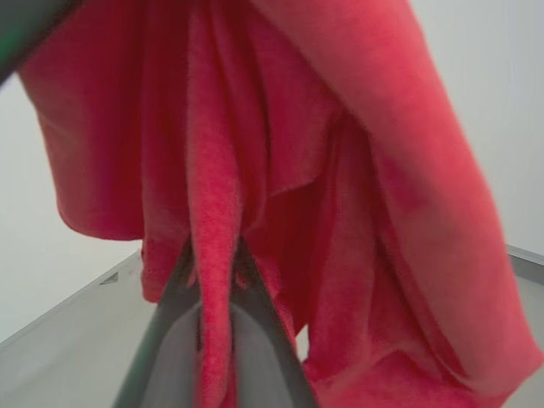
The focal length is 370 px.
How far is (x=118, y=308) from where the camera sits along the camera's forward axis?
2.497 feet

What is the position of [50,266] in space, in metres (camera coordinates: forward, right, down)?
(0.675, -0.439, 0.126)

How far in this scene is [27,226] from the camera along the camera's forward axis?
0.608 metres

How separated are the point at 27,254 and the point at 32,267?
32 mm

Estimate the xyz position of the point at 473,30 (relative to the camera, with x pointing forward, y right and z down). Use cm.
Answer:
(62.7, 30.4, -26.6)

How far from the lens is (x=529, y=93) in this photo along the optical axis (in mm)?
626

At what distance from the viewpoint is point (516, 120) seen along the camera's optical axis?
2.148 ft

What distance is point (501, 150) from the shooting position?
689 millimetres

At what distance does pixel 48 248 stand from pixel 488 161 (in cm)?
81.5

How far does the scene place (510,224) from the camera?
28.97 inches

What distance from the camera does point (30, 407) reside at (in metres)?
0.577

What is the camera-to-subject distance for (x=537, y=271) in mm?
753

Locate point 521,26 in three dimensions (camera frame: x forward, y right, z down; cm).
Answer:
(59.1, 35.3, -25.3)

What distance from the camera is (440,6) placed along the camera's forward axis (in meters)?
0.633
